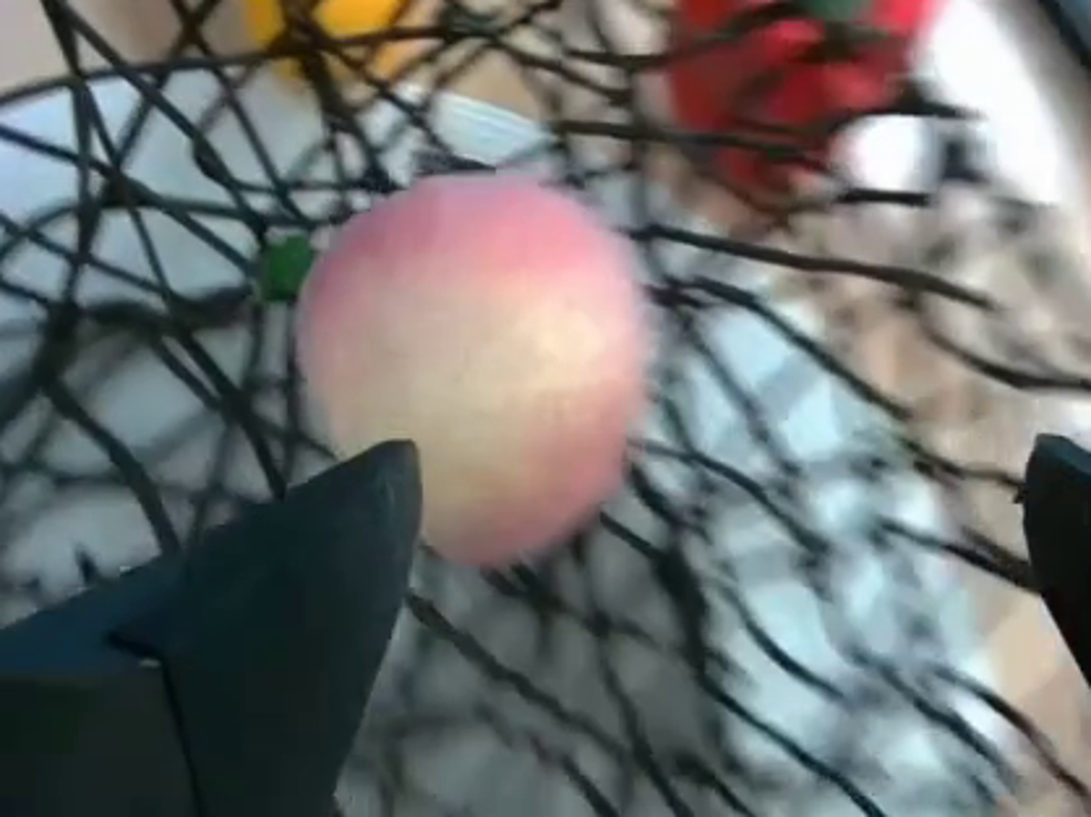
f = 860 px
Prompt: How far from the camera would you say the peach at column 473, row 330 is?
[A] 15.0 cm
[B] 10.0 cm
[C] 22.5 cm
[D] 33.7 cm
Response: A

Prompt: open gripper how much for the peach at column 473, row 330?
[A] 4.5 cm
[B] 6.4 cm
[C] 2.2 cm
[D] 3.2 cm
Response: B

